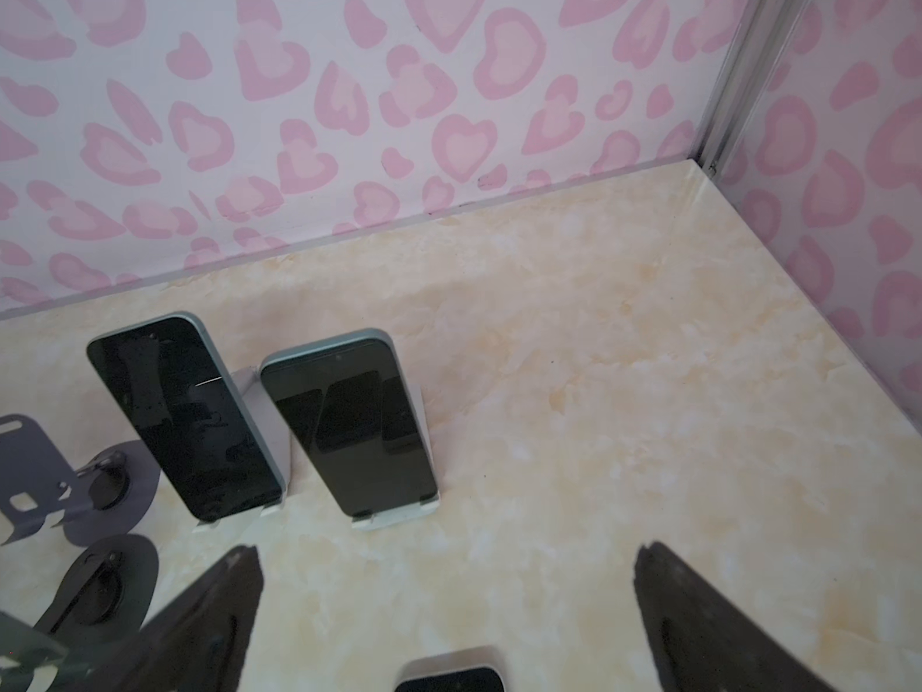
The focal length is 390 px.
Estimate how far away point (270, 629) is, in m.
0.274
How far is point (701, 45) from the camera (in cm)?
39.6
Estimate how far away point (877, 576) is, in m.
0.246
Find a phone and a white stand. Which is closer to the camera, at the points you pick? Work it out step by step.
Phone: pixel (158, 365), depth: about 24.7 cm
White stand: pixel (422, 508), depth: about 28.5 cm
Comparison: 24.7 < 28.5
Closer to the camera: phone
